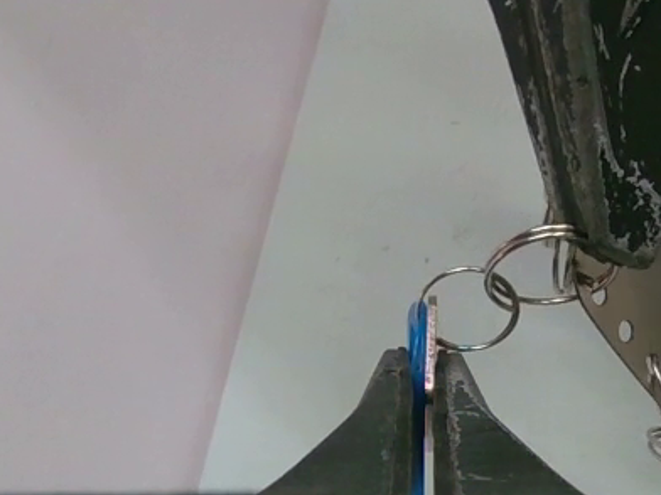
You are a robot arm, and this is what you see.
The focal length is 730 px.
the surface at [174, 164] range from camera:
69.0 cm
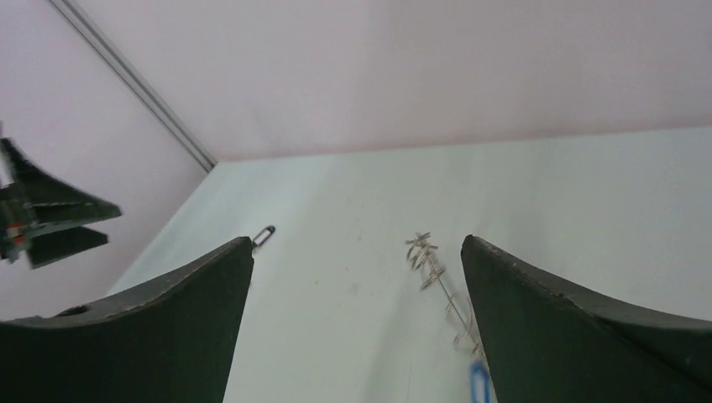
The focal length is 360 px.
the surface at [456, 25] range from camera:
44.6 cm
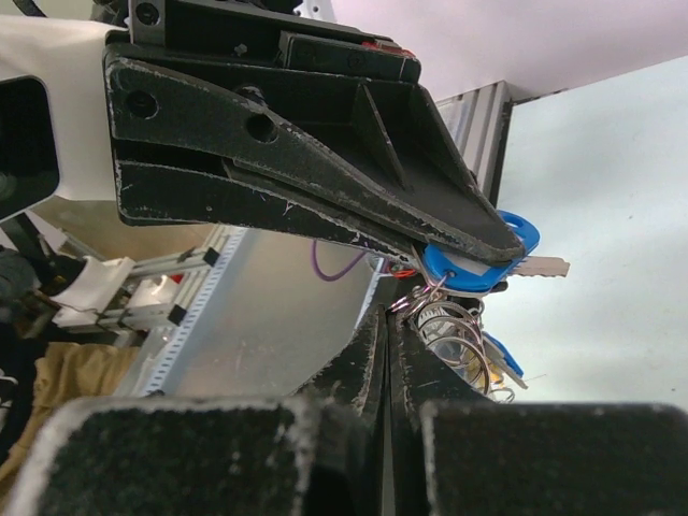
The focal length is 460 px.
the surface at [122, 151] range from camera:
14.2 cm
